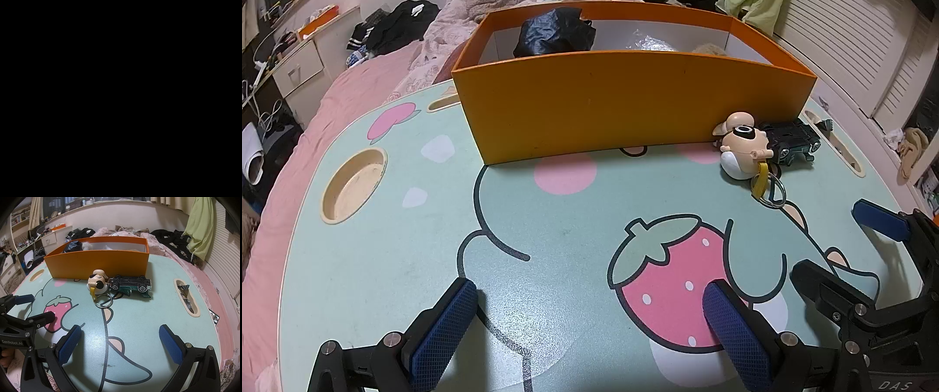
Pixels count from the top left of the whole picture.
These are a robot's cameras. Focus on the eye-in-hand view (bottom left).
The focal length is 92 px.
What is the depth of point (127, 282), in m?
0.15
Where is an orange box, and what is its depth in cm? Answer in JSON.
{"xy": [99, 264], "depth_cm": 16.1}
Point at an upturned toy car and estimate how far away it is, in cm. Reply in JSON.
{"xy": [130, 285], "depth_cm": 14.8}
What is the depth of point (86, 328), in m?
0.12
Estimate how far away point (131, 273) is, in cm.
16.7
